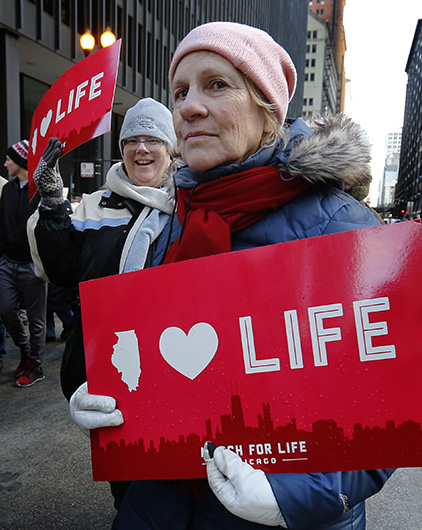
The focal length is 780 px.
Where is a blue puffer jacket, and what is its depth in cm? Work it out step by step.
Position in the image: (278, 228)
Opposite edges: (242, 528), (320, 123)
Span in the image = sqrt((320 - 242)**2 + (528 - 123)**2) = 412 px
True span ~ 80.1 cm
Depth = focal length * true span / span in the image = 780 * 80.1 / 412 = 151.6 cm
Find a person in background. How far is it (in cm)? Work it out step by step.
Position in the image: (106, 221)
Opposite edges: (115, 503), (145, 98)
Span in the image = sqrt((145 - 115)**2 + (503 - 98)**2) = 406 px
True span ~ 112.8 cm
Depth = focal length * true span / span in the image = 780 * 112.8 / 406 = 216.7 cm
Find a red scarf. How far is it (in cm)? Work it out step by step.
Position in the image: (228, 209)
Opposite edges: (164, 257), (302, 178)
Span in the image = sqrt((302 - 164)**2 + (257 - 178)**2) = 159 px
True span ~ 31.4 cm
Depth = focal length * true span / span in the image = 780 * 31.4 / 159 = 154.0 cm
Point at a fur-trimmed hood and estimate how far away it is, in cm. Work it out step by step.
Position in the image: (307, 156)
Opposite edges: (175, 174), (369, 150)
Span in the image = sqrt((369 - 175)**2 + (174 - 150)**2) = 195 px
True span ~ 38.4 cm
Depth = focal length * true span / span in the image = 780 * 38.4 / 195 = 153.6 cm
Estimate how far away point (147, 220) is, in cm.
210.0
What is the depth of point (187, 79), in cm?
157.9
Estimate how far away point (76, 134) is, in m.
2.04
